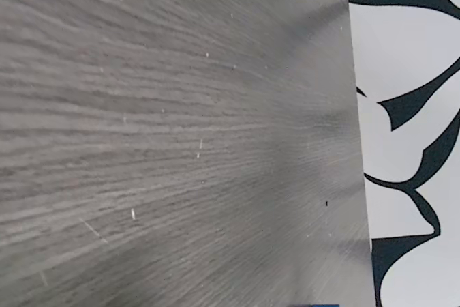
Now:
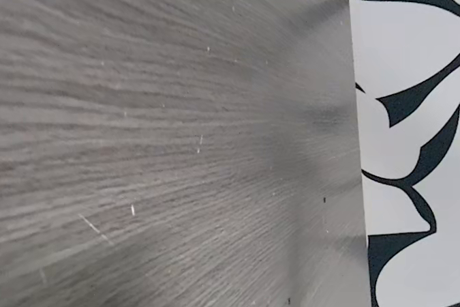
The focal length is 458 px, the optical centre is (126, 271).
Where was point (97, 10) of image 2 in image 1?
[96, 18]
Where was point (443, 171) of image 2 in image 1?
[446, 174]
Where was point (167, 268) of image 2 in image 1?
[168, 271]
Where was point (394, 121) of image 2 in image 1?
[395, 124]
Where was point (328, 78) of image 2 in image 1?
[328, 82]
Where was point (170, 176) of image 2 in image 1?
[169, 180]
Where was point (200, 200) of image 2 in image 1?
[200, 204]
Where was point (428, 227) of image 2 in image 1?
[432, 230]
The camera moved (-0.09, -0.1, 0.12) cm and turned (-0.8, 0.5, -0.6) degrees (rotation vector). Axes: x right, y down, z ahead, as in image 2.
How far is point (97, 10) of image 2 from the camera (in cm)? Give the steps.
Match in image 1: (96, 18)
Lens distortion: small, but non-square pixels can throw off triangulation
Estimated depth ≈ 11.7 cm
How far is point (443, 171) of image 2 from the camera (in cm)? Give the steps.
Match in image 1: (446, 174)
Lens distortion: small, but non-square pixels can throw off triangulation
Estimated depth ≈ 59.7 cm
